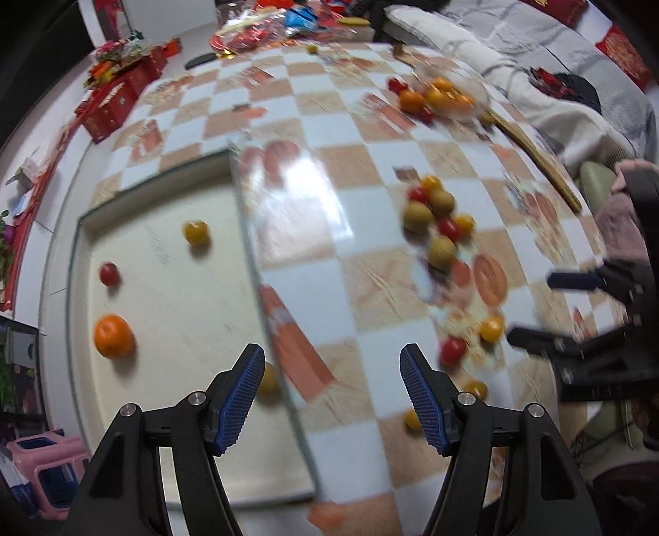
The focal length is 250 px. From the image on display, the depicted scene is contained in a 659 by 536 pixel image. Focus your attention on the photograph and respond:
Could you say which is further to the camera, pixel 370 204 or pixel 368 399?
pixel 370 204

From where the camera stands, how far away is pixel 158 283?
0.189 meters

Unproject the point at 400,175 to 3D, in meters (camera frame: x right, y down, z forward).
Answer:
(0.071, -0.110, 0.240)

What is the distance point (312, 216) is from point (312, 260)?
1.69 inches

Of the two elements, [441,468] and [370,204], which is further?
[370,204]

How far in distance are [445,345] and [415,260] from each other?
0.076 meters

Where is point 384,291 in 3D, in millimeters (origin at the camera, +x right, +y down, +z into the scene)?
(41, 8, 200)

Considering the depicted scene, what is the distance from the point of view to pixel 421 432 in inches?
6.47

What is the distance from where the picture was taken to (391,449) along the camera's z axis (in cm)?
16.0

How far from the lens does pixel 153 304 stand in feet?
0.599

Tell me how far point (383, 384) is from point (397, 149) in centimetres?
24.1

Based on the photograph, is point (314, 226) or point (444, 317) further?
point (314, 226)

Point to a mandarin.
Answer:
[114, 336]

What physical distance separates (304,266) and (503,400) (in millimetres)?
214

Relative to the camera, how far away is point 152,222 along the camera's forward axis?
0.209 meters

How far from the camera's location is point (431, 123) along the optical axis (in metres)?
0.276

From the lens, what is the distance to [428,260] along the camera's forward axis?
210 mm

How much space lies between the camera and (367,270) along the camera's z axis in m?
0.205
